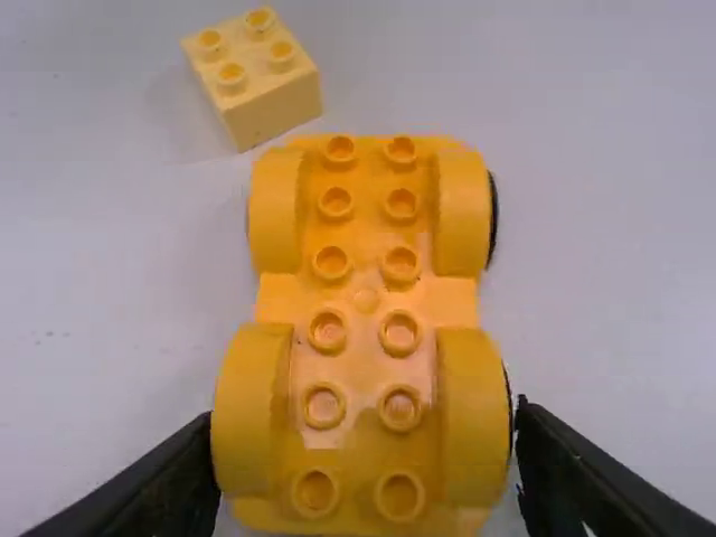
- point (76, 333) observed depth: 0.122 meters
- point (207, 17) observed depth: 0.171 meters
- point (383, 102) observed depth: 0.151 meters
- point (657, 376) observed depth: 0.113 meters
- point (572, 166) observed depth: 0.139 meters
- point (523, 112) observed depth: 0.148 meters
